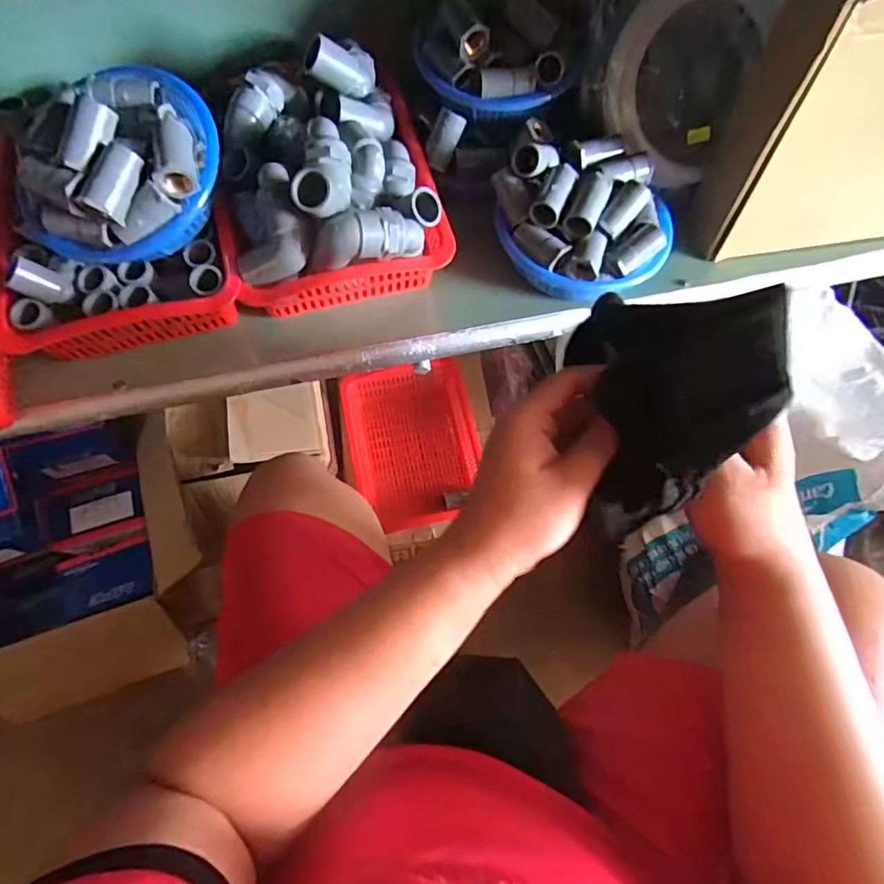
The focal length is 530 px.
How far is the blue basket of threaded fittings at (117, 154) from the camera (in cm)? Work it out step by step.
Opposite edges: (15, 165), (219, 165)
Physical span ≈ 16.8 cm
Span in pixels = 219 - 15 = 204 px
Distance = focal length · physical span / span in pixels = 530 · 16.8 / 204 = 43.6 cm
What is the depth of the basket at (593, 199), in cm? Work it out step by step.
Opposite edges: (590, 138), (591, 304)
Physical span ≈ 15.9 cm
Span in pixels = √((591 - 590)² + (304 - 138)²) = 166 px
Distance = focal length · physical span / span in pixels = 530 · 15.9 / 166 = 50.8 cm
